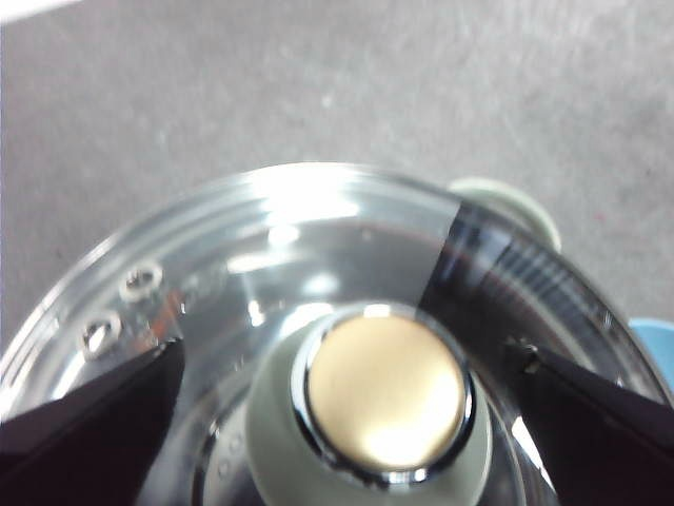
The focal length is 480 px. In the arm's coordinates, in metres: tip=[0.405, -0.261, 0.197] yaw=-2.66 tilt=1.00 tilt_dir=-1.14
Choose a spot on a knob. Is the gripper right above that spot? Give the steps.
Knob: pixel (385, 395)
Spot straight below the gripper: (344, 350)
Gap right in the picture ≈ 0.010 m
Gap up in the picture ≈ -0.015 m
Picture right, in the arm's axes = (cos(yaw), sin(yaw)) = (cos(-2.66), sin(-2.66)) = (-0.886, -0.463)
Picture up, in the arm's axes = (-sin(yaw), cos(yaw)) = (0.463, -0.886)
Move = gap right × picture right + gap up × picture up = 0.010 × (-0.886, -0.463) + (-0.015) × (0.463, -0.886) = (-0.016, 0.009) m
Goal = tip + move = (0.405, -0.261) + (-0.016, 0.009) = (0.389, -0.252) m
Distance to move = √((-0.016)² + 0.009²) = 0.018 m
Lined up (within 0.02 m)? 0.018 < 0.02, so yes
